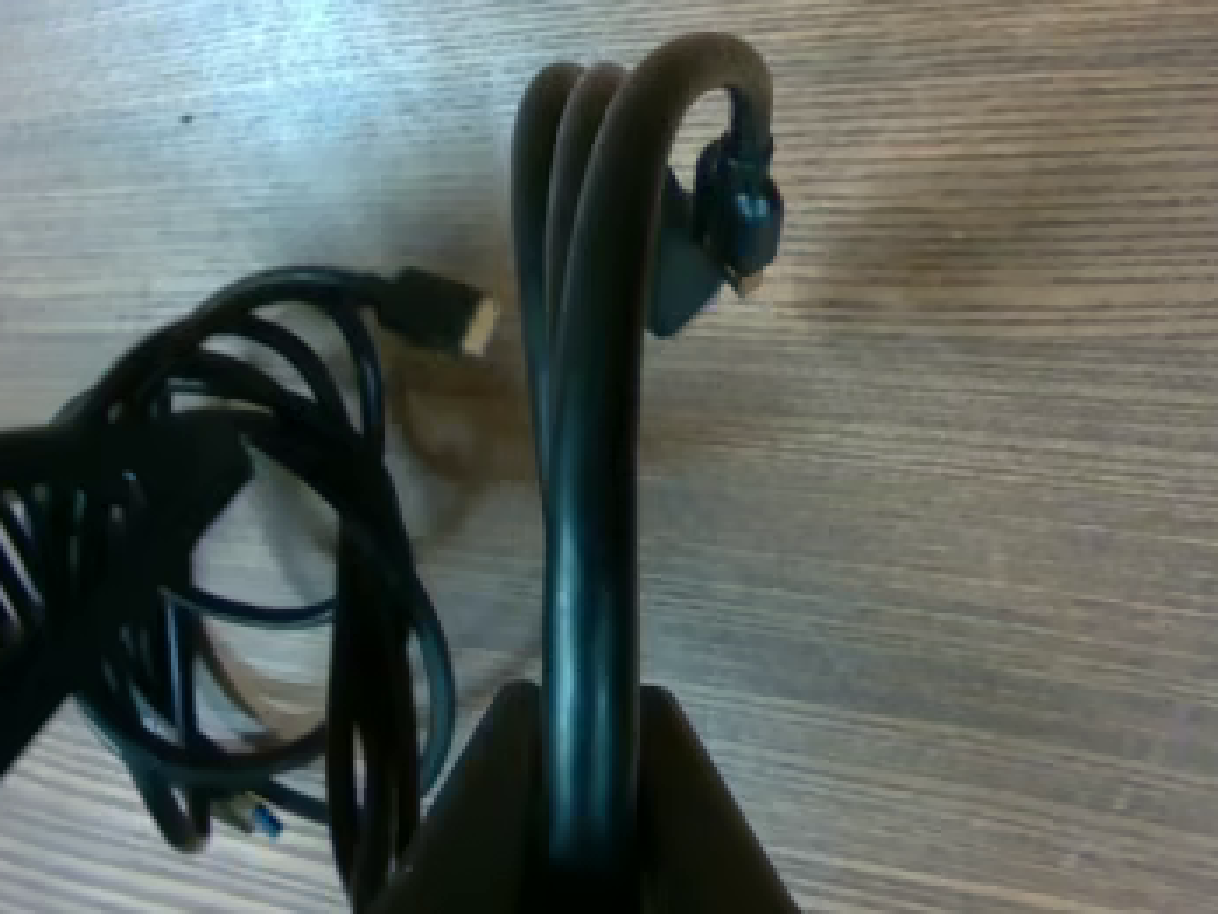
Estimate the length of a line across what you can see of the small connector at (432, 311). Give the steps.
Actual size: about 2.9 cm
Edge pixels: (378, 293), (491, 331)
Size in the image = sqrt((491 - 378)^2 + (331 - 293)^2) = 119 px
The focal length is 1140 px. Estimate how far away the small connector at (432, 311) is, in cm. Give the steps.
Distance from the camera = focal length * actual size / size in the image = 1140 * 2.9 / 119 = 27.8 cm
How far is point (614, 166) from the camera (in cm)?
8.3
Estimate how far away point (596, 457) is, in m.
0.076
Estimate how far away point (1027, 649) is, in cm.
23.0
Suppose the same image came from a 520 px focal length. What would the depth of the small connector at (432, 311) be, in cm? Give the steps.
Distance from the camera = focal length * actual size / size in the image = 520 * 2.9 / 119 = 12.7 cm
